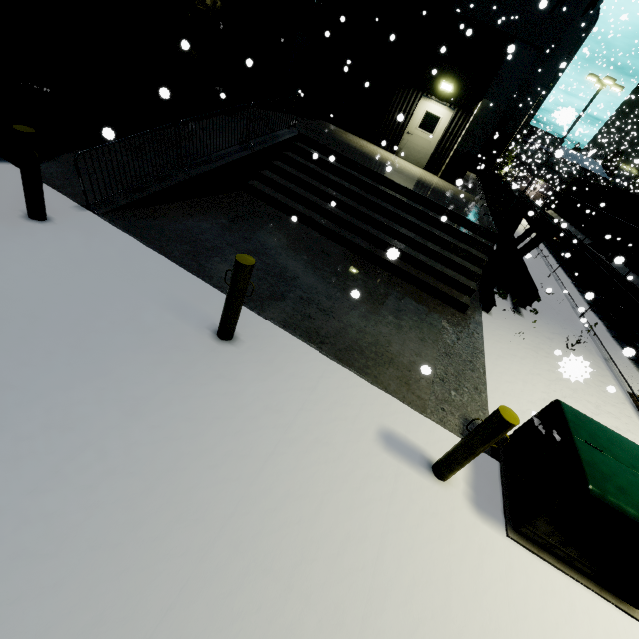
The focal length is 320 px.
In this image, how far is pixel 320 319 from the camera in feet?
17.3

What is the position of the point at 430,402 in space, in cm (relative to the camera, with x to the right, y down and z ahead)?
(163, 122, 468)

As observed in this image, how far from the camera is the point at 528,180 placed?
6212cm

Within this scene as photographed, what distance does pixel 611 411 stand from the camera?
22.1 feet

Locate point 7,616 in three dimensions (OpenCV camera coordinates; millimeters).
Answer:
(-1763, 1679, 1806)

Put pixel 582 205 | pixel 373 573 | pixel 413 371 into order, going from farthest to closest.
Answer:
1. pixel 582 205
2. pixel 413 371
3. pixel 373 573

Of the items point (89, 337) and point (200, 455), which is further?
point (89, 337)

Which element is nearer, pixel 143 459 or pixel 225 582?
pixel 225 582

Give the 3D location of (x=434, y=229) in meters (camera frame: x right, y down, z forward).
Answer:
(3.18, -2.49, 8.80)

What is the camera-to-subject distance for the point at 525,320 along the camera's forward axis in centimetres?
905

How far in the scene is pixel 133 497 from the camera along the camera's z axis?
243cm

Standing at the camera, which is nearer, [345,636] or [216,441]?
[345,636]

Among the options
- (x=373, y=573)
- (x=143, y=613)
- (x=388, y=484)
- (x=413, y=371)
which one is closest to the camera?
(x=143, y=613)

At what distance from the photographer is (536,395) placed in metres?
6.11

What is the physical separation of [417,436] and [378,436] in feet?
1.92

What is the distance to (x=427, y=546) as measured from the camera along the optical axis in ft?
9.76

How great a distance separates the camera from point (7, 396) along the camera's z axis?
8.69 feet

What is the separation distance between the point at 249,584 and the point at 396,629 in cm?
118

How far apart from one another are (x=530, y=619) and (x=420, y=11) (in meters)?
17.5

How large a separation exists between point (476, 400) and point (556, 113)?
12769 millimetres

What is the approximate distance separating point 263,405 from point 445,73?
15.4 metres

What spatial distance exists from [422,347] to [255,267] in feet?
11.0

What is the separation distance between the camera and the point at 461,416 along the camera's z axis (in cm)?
472
